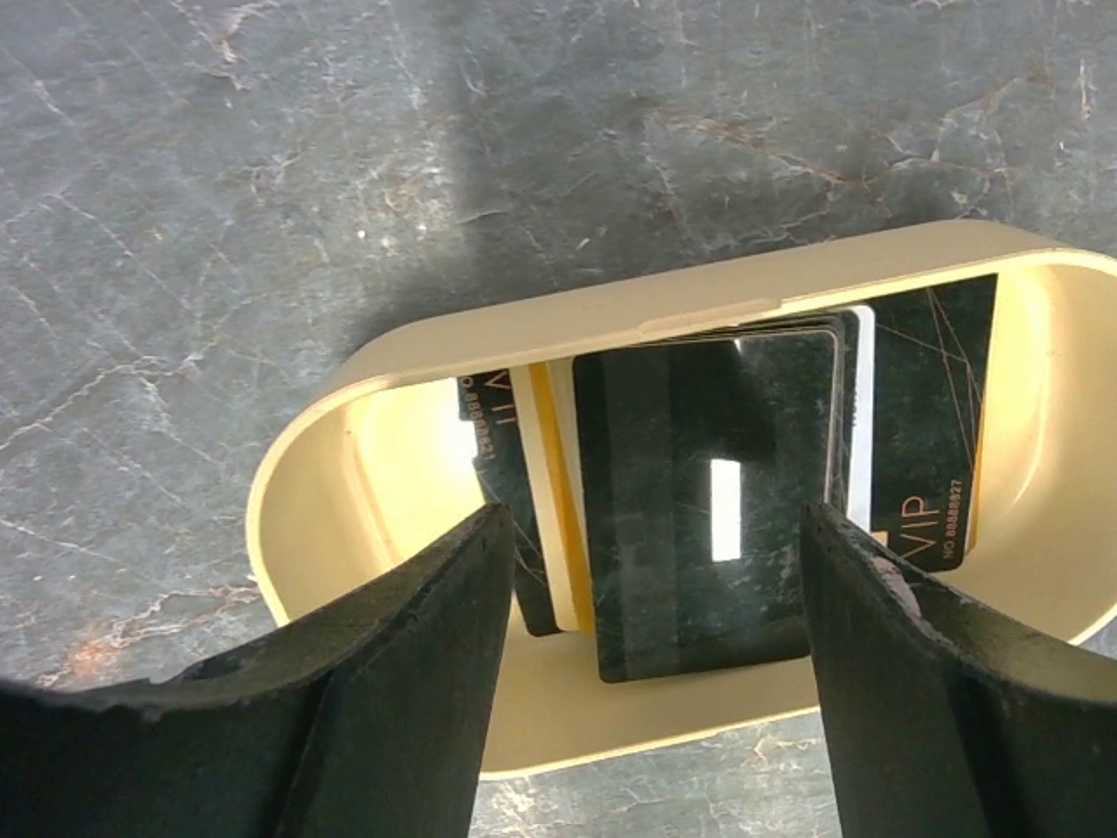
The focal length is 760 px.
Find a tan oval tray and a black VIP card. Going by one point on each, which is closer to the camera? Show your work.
Tan oval tray: at (360, 489), depth ≈ 18.1 cm
Black VIP card: at (709, 437), depth ≈ 16.0 cm
Compare the depths: 16.0 < 18.1
Answer: black VIP card
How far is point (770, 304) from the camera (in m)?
0.134
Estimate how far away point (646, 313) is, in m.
0.138
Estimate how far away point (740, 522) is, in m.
0.170
